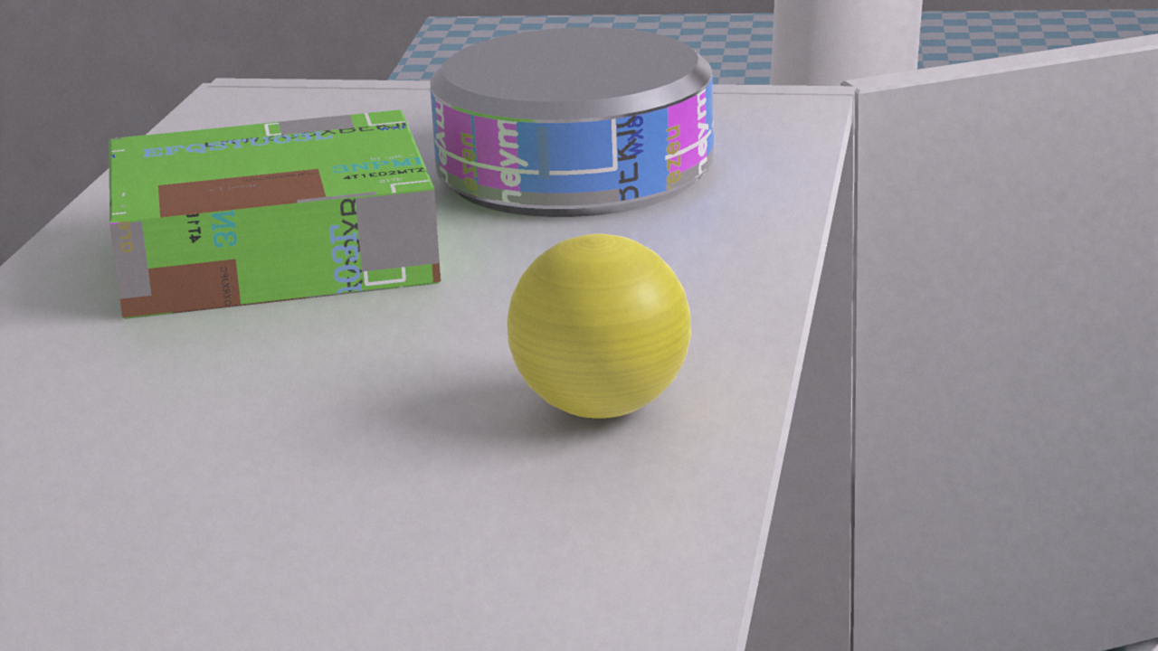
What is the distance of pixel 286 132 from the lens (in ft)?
2.06

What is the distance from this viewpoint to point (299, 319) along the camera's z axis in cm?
57.5

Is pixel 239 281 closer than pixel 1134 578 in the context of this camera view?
Yes

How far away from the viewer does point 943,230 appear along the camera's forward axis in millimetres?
767

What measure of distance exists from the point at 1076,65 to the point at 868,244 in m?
0.10

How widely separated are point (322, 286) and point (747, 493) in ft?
0.53

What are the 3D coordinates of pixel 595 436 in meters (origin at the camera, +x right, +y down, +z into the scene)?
(0.004, 0.026, 0.505)

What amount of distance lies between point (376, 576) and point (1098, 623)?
481 mm

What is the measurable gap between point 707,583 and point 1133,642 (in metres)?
0.47

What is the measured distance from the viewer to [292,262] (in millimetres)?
583

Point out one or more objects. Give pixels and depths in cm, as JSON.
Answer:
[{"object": "can", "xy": [573, 121], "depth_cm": 62.1}]

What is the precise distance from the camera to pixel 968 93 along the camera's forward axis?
750 millimetres

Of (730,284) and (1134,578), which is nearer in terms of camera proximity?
(730,284)

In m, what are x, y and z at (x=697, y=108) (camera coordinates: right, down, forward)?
(0.035, -0.064, 0.642)

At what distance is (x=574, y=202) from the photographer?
0.63 m

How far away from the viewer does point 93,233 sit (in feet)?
2.10

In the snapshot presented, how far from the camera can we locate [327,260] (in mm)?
584

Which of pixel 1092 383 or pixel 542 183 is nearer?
pixel 542 183
